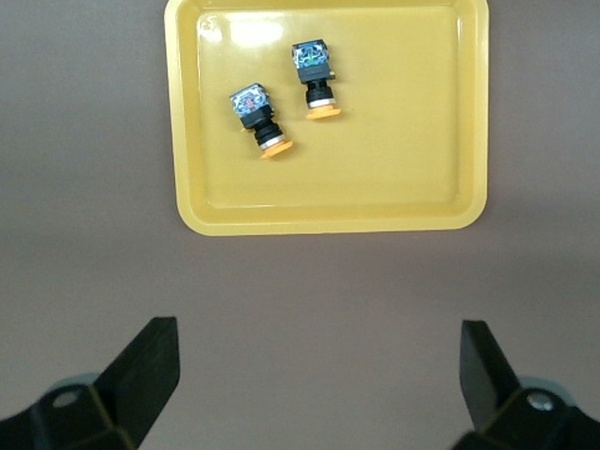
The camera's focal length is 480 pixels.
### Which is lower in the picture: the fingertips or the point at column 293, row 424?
The point at column 293, row 424

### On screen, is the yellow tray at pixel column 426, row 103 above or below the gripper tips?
Above

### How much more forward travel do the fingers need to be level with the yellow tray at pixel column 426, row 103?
Approx. 0.379 meters

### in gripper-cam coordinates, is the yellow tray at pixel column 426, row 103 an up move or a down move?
Up

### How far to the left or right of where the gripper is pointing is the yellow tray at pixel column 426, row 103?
Right 0.093 meters

